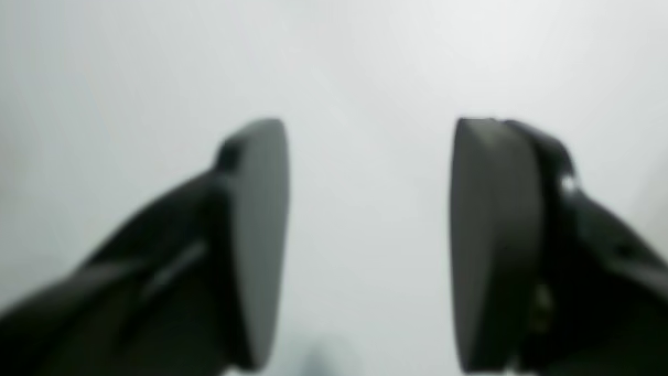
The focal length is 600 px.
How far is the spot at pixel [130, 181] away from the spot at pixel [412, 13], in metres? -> Straight line: 0.103 metres.
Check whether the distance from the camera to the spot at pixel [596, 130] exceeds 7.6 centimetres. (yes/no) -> yes
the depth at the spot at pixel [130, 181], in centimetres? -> Around 18.6 centimetres.
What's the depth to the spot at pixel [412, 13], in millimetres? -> 193 millimetres.
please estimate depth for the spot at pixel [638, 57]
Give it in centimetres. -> Maybe 19.0 centimetres.
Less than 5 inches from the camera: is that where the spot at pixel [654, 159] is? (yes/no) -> no
